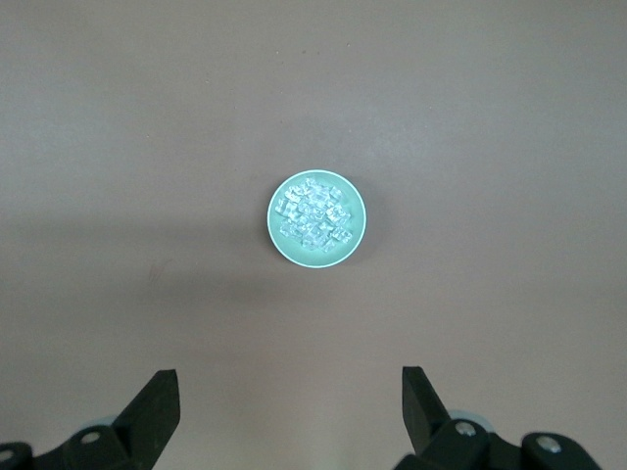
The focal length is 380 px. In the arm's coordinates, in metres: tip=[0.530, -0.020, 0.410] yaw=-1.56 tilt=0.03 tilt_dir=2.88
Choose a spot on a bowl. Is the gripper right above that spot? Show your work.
Bowl: at (310, 258)
Going straight down, the gripper lands at: (307, 240)
Gap right in the picture: about 0.004 m
Gap up in the picture: about -0.026 m
Picture right, in the arm's axes = (cos(yaw), sin(yaw)) = (cos(-1.56), sin(-1.56)) = (0.011, -1.000)
Picture up, in the arm's axes = (-sin(yaw), cos(yaw)) = (1.000, 0.011)
Move = gap right * picture right + gap up * picture up = 0.004 * (0.011, -1.000) + (-0.026) * (1.000, 0.011) = (-0.026, -0.004) m
Target = tip + move = (0.530, -0.020) + (-0.026, -0.004) = (0.504, -0.024) m
Distance to move = sqrt((-0.026)^2 + (-0.004)^2) = 0.026 m
Lined up (within 0.02 m)? 0.026 >= 0.02, so no
